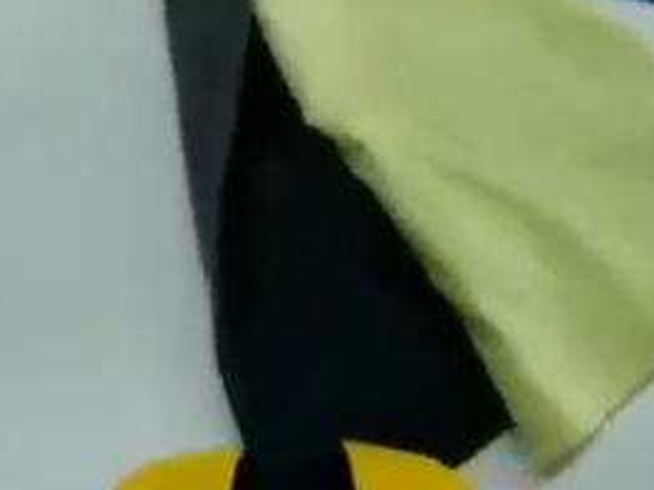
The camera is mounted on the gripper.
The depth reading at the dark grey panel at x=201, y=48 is 228 mm.
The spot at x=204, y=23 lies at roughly 238 mm from the camera.
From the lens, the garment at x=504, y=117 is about 227 mm away.
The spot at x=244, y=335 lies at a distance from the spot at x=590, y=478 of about 111 mm.
